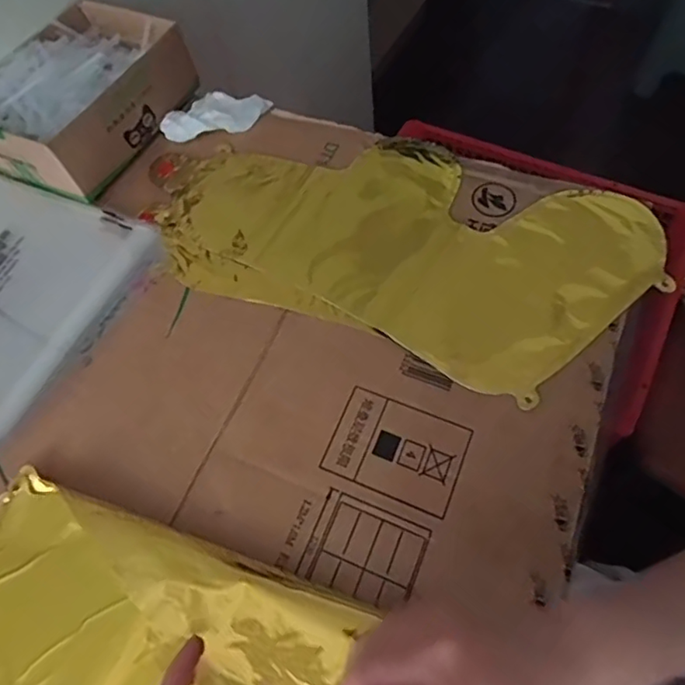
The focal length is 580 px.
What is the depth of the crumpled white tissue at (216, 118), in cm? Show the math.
Edge pixels: (159, 124), (273, 103)
Actual span ≈ 11.1 cm
Span in pixels = √((273 − 159)² + (124 − 103)²) = 116 px
Depth = focal length × actual span / span in pixels = 580 × 11.1 / 116 = 55.5 cm
